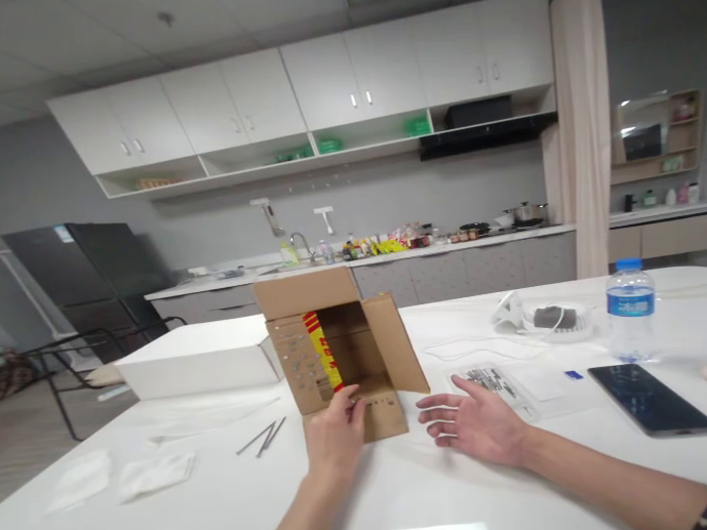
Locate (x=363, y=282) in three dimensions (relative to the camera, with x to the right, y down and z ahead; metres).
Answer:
(0.084, 0.181, 2.437)

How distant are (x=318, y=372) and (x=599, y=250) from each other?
2.17 m

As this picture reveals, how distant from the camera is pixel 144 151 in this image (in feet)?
8.78

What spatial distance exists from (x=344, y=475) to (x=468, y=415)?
0.560 feet

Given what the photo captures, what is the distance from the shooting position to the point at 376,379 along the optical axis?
0.59 m

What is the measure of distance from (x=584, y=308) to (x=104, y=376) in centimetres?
232.7

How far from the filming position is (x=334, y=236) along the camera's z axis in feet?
9.53

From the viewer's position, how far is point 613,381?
1.611 feet

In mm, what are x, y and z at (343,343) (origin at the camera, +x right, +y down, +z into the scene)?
(-21, 211, 645)

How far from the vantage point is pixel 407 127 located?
237.7 cm

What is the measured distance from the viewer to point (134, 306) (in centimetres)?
314.2

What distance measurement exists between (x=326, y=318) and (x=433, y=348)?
25.5 cm

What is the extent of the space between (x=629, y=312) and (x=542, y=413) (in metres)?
0.25

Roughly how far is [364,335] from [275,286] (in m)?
0.24

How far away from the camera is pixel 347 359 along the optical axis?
63.5 centimetres

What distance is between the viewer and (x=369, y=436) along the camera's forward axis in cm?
43.2

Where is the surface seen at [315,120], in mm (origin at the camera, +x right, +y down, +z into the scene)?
(-230, -1255, 2404)

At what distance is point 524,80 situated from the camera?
6.585 feet
